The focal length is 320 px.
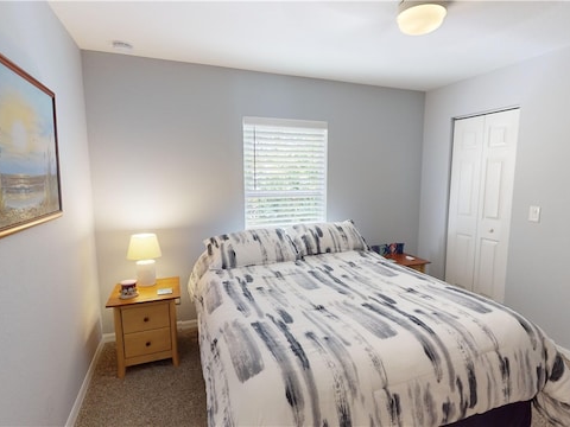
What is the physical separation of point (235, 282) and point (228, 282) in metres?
0.05

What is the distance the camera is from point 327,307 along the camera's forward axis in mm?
1772

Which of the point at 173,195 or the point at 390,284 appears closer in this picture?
the point at 390,284

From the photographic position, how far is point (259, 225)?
315 centimetres

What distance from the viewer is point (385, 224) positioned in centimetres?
364

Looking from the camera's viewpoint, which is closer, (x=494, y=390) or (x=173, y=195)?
(x=494, y=390)

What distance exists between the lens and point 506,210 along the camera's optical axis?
112 inches

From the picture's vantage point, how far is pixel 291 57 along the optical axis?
2.61 meters

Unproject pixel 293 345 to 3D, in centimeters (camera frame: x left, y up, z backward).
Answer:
(-4, -56, -136)

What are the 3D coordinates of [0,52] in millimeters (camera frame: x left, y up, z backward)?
(1041, 590, -1223)

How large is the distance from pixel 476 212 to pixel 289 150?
195 centimetres

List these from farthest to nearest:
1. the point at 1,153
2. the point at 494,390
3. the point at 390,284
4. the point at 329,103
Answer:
the point at 329,103
the point at 390,284
the point at 494,390
the point at 1,153

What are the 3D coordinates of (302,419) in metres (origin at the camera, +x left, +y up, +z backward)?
(-0.06, -0.74, -1.15)

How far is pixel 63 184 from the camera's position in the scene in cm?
193

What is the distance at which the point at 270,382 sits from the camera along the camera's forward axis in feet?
3.89

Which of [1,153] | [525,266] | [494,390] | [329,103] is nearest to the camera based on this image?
[1,153]

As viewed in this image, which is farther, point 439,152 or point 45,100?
point 439,152

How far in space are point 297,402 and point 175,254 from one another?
2.03m

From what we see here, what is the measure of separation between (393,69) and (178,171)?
6.93 feet

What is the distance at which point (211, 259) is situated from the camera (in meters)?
2.53

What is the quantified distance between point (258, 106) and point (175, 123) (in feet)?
2.50

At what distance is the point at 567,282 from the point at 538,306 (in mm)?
319

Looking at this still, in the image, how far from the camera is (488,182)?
300 centimetres
